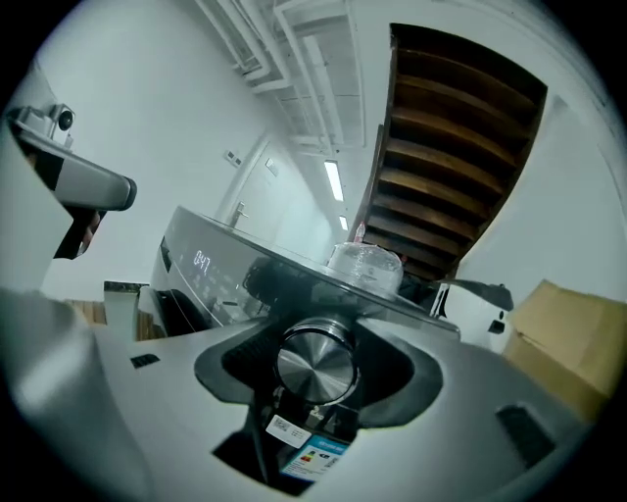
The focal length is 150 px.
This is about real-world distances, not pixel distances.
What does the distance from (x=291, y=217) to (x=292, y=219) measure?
6.1 centimetres

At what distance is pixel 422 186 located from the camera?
110.0cm

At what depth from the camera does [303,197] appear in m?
2.762

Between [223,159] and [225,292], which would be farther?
[223,159]

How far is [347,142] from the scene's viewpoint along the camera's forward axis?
1658mm

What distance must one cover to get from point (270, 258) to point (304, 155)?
269.7 cm

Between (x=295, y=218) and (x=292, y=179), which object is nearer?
(x=292, y=179)

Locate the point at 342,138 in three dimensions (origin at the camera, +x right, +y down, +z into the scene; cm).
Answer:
(34.0, -135.0, 154.7)

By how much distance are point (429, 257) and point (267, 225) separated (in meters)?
2.261

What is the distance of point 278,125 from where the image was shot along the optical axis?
1580mm

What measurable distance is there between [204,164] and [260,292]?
1.543 m

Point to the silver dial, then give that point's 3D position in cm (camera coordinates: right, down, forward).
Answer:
(316,365), at (0.1, 7.4, 8.0)

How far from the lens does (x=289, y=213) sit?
254.7cm

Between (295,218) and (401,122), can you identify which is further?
(295,218)

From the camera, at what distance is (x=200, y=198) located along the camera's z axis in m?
1.139

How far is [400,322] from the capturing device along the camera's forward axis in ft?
0.351

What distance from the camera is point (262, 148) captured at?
1.524m

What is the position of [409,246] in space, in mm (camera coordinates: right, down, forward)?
(1177, -31, 1662)
